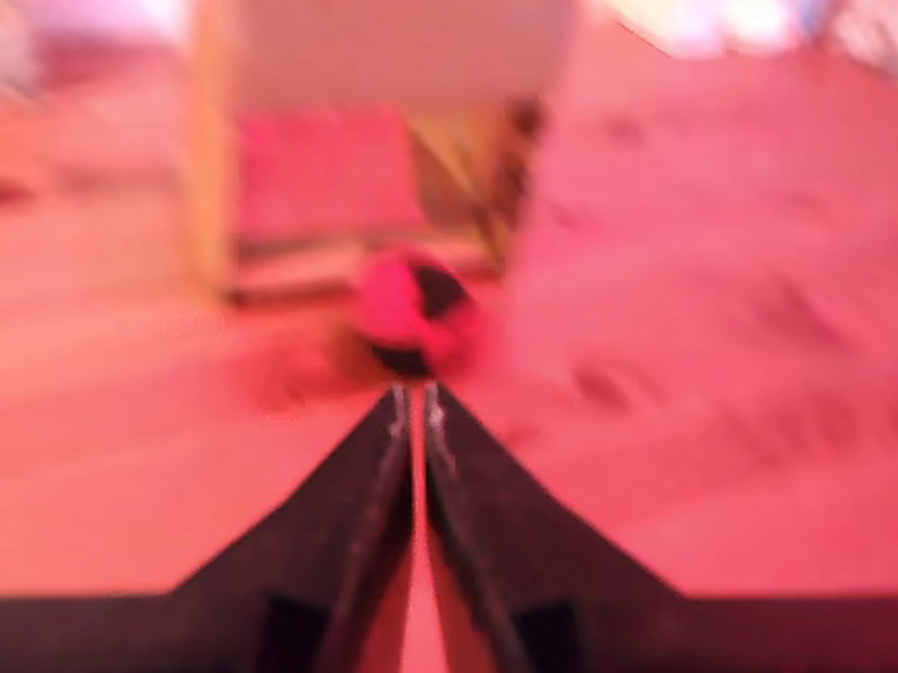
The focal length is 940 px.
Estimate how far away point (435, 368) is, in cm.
42.3
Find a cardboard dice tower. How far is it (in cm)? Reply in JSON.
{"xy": [383, 13], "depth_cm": 38.9}
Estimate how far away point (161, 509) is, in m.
0.344
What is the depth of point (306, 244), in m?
0.479
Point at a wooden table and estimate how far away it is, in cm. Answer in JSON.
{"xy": [788, 387], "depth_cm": 44.2}
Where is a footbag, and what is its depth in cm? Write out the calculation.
Pixel: (414, 306)
Endpoints: (369, 345), (461, 280)
Apparent size = √((461 − 369)² + (345 − 280)²) = 113 px
Real size ≈ 5.0 cm
Depth = focal length × real size / apparent size = 940 × 5.0 / 113 = 41.6 cm
